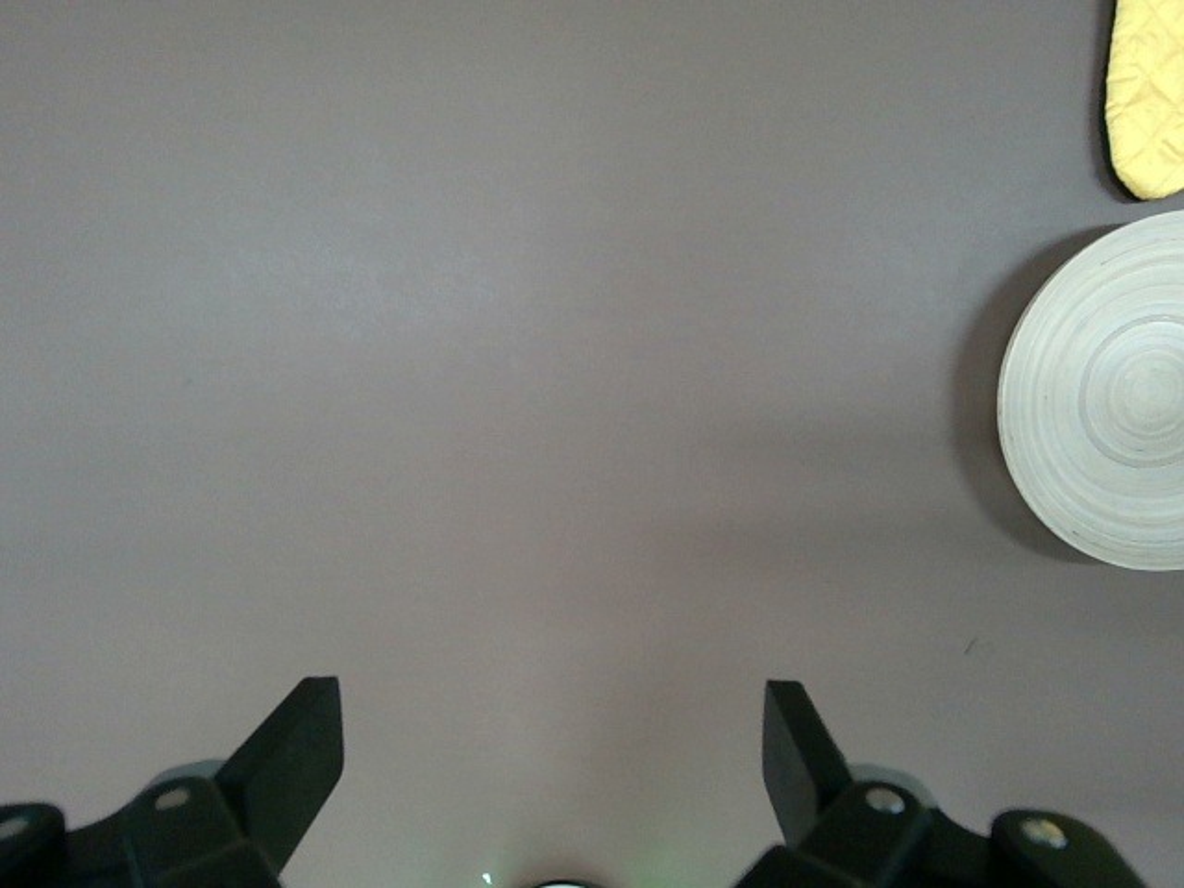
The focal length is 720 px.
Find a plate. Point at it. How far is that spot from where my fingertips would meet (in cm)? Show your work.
Where the fingertips would meet: at (552, 723), depth ≈ 16.4 cm
Plate: at (1107, 417), depth ≈ 61.6 cm
Forward = object depth - fingertip depth = 61.6 - 16.4 = 45.2 cm
Right of the fingertips ≈ 45.2 cm
Down from the fingertips ≈ -9.2 cm
Total distance = sqrt(forward^2 + right^2 + down^2) = sqrt(45.2^2 + 45.2^2 + (-9.2)^2) = 64.6 cm
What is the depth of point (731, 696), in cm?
67.6
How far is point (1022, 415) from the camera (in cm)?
60.2
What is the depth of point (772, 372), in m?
0.63
